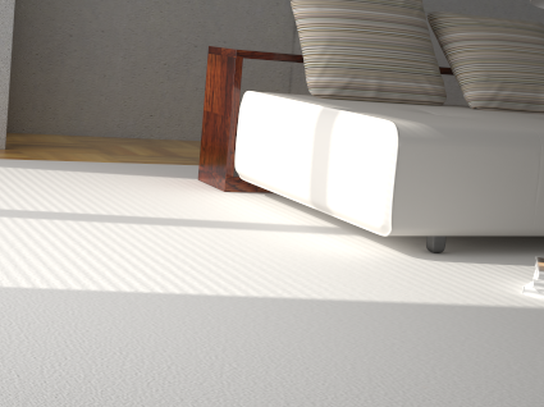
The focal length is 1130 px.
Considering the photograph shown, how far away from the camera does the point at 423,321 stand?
3366 mm

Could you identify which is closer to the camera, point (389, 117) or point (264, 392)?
point (264, 392)

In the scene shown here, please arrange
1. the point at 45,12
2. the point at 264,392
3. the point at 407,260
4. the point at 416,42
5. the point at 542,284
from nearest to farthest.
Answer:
the point at 264,392 < the point at 542,284 < the point at 407,260 < the point at 416,42 < the point at 45,12

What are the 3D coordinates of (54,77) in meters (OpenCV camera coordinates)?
(-1.45, -0.85, 7.70)

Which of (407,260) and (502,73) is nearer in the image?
(407,260)

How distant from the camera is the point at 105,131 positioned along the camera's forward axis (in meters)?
7.90

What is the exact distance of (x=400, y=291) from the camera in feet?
12.3

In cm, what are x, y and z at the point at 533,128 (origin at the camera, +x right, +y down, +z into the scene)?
(108, -31, 462)

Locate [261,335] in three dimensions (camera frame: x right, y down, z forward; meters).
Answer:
(-0.02, 0.35, 3.08)

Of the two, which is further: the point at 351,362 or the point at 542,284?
the point at 542,284

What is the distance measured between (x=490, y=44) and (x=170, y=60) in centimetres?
279

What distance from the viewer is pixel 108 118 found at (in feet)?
25.9

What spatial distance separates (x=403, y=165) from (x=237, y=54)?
1633mm

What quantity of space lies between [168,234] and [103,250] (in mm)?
436

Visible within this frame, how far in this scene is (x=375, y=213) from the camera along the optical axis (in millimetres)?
4340

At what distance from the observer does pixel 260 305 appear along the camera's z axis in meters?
3.42

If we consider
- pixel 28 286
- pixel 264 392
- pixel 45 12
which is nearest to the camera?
pixel 264 392

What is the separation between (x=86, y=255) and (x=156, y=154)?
10.6 feet

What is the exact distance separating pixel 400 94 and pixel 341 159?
115 cm

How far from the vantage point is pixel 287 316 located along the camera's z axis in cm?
331

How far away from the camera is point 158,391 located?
8.42 ft

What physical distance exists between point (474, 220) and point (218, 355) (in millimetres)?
1840

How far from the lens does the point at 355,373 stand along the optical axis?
9.20 feet
